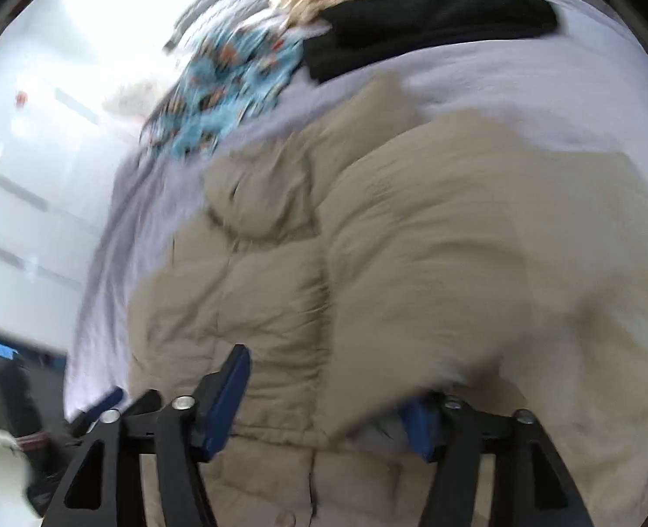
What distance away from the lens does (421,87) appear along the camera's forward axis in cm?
24.6

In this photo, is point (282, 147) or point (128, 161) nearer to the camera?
point (282, 147)

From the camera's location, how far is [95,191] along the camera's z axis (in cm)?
125.1

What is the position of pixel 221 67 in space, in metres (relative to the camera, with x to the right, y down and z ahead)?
(-0.233, -0.467, 0.474)

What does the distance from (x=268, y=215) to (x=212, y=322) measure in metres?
0.103

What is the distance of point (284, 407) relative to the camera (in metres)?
0.151

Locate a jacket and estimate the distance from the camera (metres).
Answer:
[280,290], 0.190 metres

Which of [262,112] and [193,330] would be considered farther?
[262,112]

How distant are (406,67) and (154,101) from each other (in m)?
1.914

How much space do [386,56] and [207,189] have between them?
1.004ft

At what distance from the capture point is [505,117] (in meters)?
0.183

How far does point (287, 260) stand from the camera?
0.198m

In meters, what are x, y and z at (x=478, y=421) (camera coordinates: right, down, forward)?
(0.049, 0.048, 0.063)

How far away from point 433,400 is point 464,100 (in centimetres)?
27.7

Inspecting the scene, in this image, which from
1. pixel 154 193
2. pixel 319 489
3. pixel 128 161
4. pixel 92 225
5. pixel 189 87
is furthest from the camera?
pixel 92 225

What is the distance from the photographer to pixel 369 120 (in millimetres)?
175

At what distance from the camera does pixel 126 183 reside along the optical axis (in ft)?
2.230

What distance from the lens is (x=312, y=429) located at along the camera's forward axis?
149 millimetres
